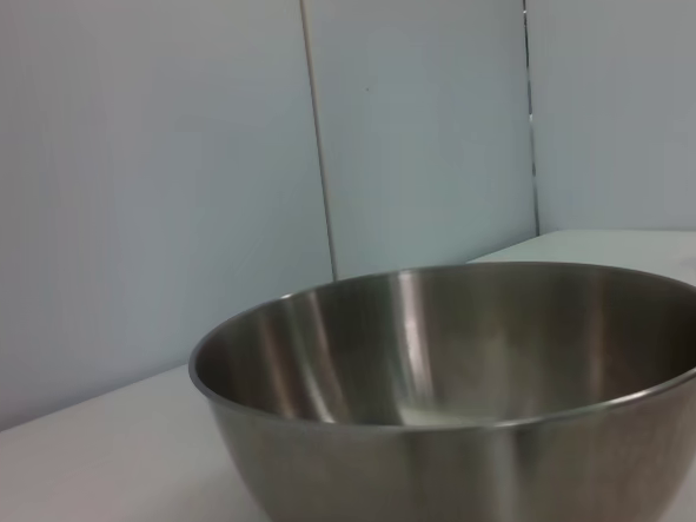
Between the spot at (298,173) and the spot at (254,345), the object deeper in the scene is the spot at (298,173).
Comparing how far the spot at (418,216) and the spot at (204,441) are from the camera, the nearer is the spot at (204,441).
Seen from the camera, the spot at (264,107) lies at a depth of 0.63 meters.
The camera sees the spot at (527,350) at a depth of 0.38 meters.
